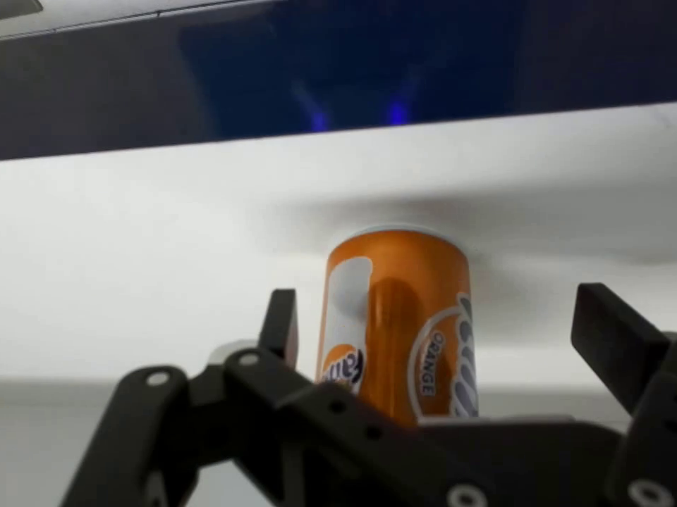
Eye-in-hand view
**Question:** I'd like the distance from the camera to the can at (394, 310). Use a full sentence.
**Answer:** The camera is separated from the can at (394, 310) by 171 millimeters.

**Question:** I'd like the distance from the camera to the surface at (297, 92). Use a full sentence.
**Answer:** The camera is separated from the surface at (297, 92) by 169 millimeters.

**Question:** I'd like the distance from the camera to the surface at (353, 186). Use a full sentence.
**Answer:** The camera is separated from the surface at (353, 186) by 175 millimeters.

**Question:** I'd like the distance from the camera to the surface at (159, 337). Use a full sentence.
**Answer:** The camera is separated from the surface at (159, 337) by 314 millimeters.

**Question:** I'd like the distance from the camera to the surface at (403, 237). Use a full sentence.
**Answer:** The camera is separated from the surface at (403, 237) by 188 millimeters.

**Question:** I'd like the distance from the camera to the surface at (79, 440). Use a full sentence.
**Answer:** The camera is separated from the surface at (79, 440) by 451 millimeters.

